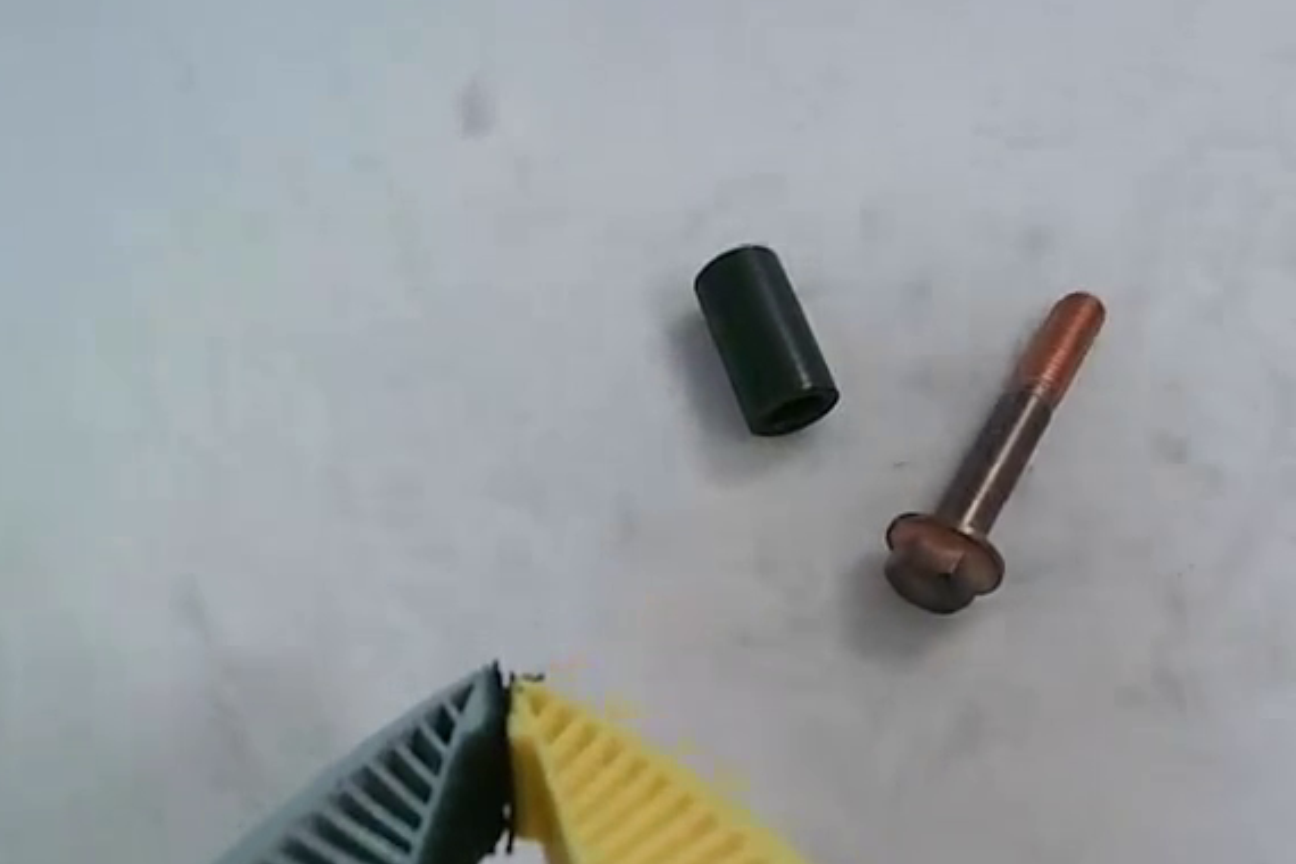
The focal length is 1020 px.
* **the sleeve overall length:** 1.5 in
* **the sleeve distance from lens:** 7.6 in
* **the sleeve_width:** 0.7 in
